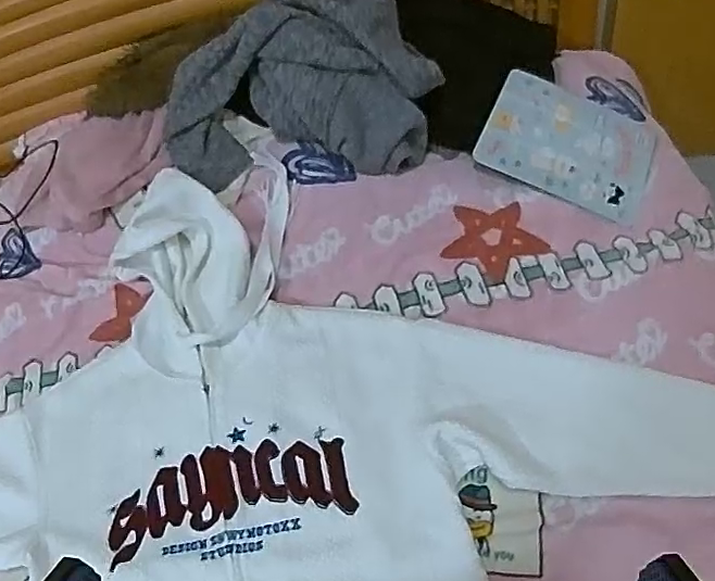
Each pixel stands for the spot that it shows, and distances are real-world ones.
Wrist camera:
Between pixel (67,364) and pixel (459,270), what's the distance? About 592 millimeters.
What depth does the camera see pixel (67,364) at? About 925 millimeters.
Estimate the distance from the camera to pixel (235,93). About 1050 millimeters.
I'd like to know which is nearer the camera: pixel (459,270) or pixel (559,86). Pixel (459,270).
